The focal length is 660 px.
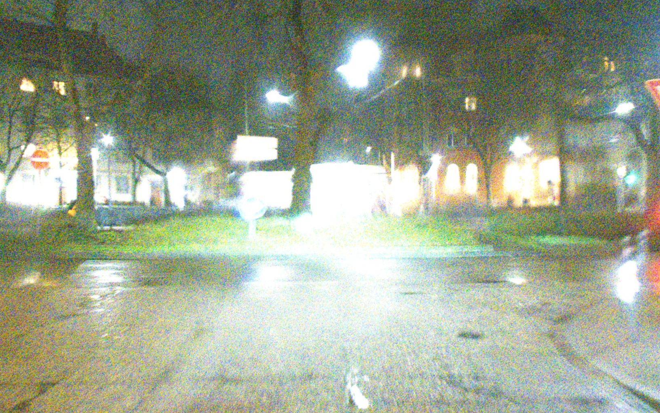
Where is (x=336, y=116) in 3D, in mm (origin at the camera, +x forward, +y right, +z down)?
(23963, 243, -3155)

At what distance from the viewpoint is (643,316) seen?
22.1 ft

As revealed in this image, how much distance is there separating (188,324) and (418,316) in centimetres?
288

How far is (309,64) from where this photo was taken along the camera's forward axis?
19.7 m

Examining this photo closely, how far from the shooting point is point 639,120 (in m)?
8.79

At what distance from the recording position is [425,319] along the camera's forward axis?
8174 millimetres

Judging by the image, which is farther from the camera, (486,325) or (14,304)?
(14,304)

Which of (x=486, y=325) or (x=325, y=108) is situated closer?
(x=486, y=325)

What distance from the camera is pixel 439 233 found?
17.9 metres

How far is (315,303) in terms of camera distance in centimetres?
937

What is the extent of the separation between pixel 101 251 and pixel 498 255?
35.1 ft

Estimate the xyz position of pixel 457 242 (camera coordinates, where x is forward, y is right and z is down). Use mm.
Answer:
(17888, 3480, 938)

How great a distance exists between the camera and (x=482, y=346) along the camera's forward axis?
272 inches

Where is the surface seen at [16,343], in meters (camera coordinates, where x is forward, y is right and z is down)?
(7.02, -3.35, 1.39)

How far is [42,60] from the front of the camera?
66.2 feet

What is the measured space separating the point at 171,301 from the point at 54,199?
1070 cm

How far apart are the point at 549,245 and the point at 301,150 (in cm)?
754

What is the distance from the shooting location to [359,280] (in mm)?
11962

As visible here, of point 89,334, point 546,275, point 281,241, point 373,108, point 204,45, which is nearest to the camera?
point 89,334

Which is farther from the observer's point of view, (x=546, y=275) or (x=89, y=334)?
(x=546, y=275)

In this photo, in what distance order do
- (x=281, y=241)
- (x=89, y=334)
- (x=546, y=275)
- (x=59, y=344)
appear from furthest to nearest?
(x=281, y=241), (x=546, y=275), (x=89, y=334), (x=59, y=344)

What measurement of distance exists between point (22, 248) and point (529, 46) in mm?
17192

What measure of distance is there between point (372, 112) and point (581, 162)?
5477 centimetres
